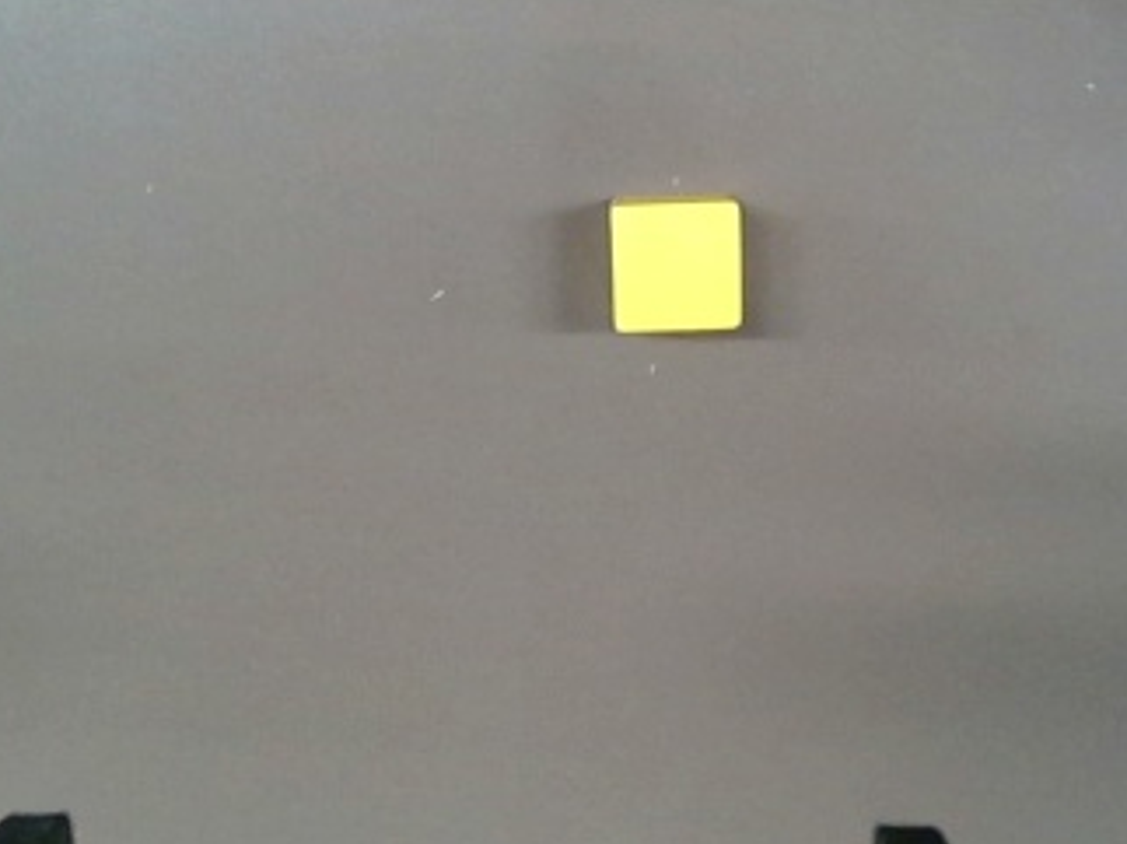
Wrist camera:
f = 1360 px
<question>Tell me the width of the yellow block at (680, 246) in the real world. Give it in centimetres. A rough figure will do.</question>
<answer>It measures about 5 centimetres.</answer>
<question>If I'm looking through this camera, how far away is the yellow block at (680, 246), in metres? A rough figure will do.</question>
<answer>Looks like 0.54 metres.</answer>
